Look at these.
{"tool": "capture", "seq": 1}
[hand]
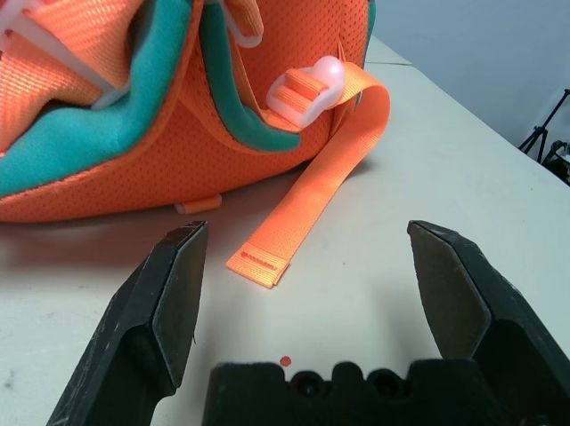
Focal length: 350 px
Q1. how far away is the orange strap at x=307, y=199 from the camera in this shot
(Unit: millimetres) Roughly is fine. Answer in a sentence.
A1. Seen from the camera, the orange strap at x=307, y=199 lies at a depth of 209 millimetres.

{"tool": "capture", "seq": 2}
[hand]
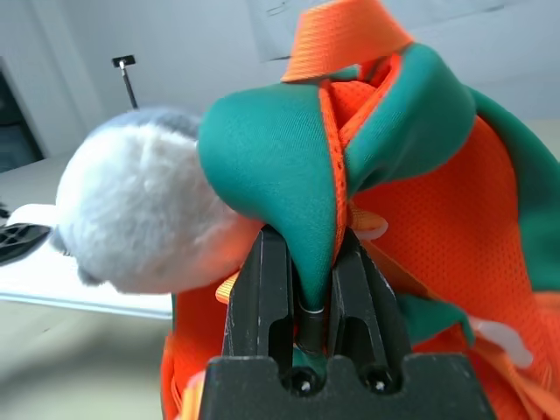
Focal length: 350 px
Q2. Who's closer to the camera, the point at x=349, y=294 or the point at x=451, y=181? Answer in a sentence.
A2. Checking the point at x=349, y=294 against the point at x=451, y=181, the one with less depth is the point at x=349, y=294.

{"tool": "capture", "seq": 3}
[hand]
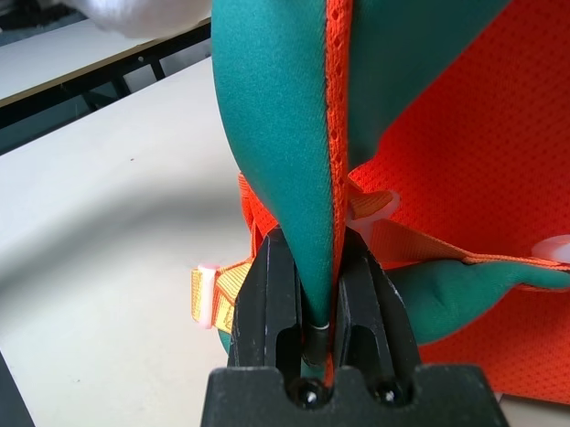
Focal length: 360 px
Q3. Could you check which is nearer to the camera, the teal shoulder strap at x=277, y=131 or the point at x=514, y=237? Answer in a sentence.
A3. Between the teal shoulder strap at x=277, y=131 and the point at x=514, y=237, the lens is nearest to the teal shoulder strap at x=277, y=131.

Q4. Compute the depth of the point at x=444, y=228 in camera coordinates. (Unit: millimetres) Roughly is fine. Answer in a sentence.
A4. The depth of the point at x=444, y=228 is 181 millimetres.

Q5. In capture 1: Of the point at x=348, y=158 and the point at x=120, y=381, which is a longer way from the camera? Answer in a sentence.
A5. Comparing the point at x=348, y=158 with the point at x=120, y=381, the object at greater depth is the point at x=348, y=158.

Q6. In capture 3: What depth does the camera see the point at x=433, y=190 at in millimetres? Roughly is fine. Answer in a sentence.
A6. The distance from the camera to the point at x=433, y=190 is 176 millimetres.

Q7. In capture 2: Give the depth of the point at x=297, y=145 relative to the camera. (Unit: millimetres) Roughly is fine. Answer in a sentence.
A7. The distance from the camera to the point at x=297, y=145 is 100 millimetres.

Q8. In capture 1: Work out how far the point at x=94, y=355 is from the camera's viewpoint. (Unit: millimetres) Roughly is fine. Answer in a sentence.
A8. The distance from the camera to the point at x=94, y=355 is 69 millimetres.

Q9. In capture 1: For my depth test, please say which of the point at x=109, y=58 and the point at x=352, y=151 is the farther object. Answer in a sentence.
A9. Depth comparison of the point at x=109, y=58 and the point at x=352, y=151: the farther is the point at x=352, y=151.

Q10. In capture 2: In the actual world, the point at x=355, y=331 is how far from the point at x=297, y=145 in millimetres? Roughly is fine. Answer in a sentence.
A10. The segment joining the point at x=355, y=331 and the point at x=297, y=145 has a length of 52 millimetres.

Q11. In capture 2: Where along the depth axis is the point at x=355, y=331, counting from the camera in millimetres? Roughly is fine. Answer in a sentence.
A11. The estimated depth of the point at x=355, y=331 from the camera is 79 millimetres.

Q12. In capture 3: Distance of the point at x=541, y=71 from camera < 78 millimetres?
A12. no

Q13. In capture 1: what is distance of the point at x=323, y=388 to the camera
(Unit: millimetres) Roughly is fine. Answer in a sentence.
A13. The range from the camera to the point at x=323, y=388 is 62 millimetres.

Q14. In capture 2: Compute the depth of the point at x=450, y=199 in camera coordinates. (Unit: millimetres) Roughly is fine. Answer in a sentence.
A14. Seen from the camera, the point at x=450, y=199 lies at a depth of 153 millimetres.

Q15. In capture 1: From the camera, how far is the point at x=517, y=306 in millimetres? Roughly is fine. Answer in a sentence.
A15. Looking through the camera, the point at x=517, y=306 is about 77 millimetres away.

